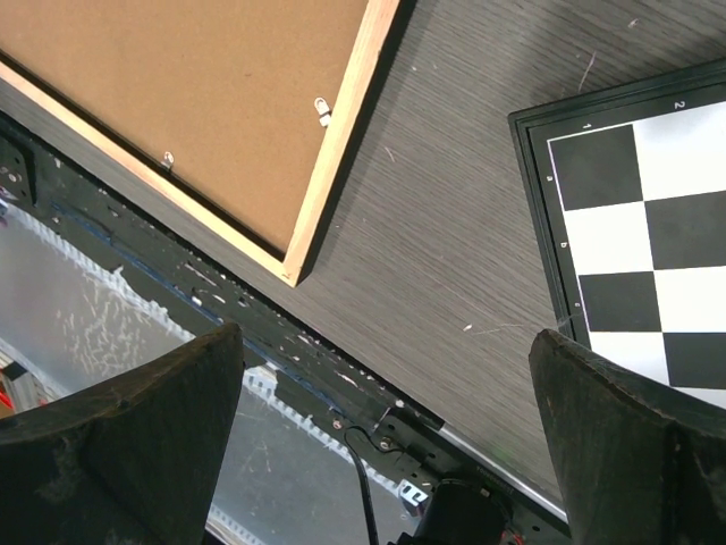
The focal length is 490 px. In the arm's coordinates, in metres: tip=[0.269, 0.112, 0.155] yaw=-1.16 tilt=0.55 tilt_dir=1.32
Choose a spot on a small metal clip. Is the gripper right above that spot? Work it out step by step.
Small metal clip: pixel (322, 108)
Going straight down, the gripper lands at: (509, 183)
Offset right in the image ≈ -0.109 m
Offset up in the image ≈ 0.031 m
Image right, in the arm's axes = (cos(yaw), sin(yaw)) = (cos(-1.16), sin(-1.16)) = (0.399, -0.917)
Image up, in the arm's axes = (-sin(yaw), cos(yaw)) = (0.917, 0.399)
Move = offset right × image right + offset up × image up = -0.109 × (0.399, -0.917) + 0.031 × (0.917, 0.399) = (-0.015, 0.112) m
Target = tip + move = (0.269, 0.112) + (-0.015, 0.112) = (0.254, 0.224) m
Distance to move = √((-0.015)² + 0.112²) = 0.113 m
Lined up (within 0.02 m)? 0.113 ≥ 0.02, so no
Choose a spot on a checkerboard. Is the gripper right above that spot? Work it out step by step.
Checkerboard: pixel (720, 193)
Going straight down, the gripper lands at: (509, 183)
Offset right in the image ≈ 0.093 m
Offset up in the image ≈ 0.020 m (measured in the arm's xy plane; from this camera angle, the point appears below the landing spot)
Image right, in the arm's axes = (cos(yaw), sin(yaw)) = (cos(-1.16), sin(-1.16)) = (0.399, -0.917)
Image up, in the arm's axes = (-sin(yaw), cos(yaw)) = (0.917, 0.399)
Move = offset right × image right + offset up × image up = 0.093 × (0.399, -0.917) + 0.020 × (0.917, 0.399) = (0.055, -0.077) m
Target = tip + move = (0.269, 0.112) + (0.055, -0.077) = (0.324, 0.035) m
Distance to move = √(0.055² + (-0.077)²) = 0.095 m
Lined up (within 0.02 m)? 0.095 ≥ 0.02, so no
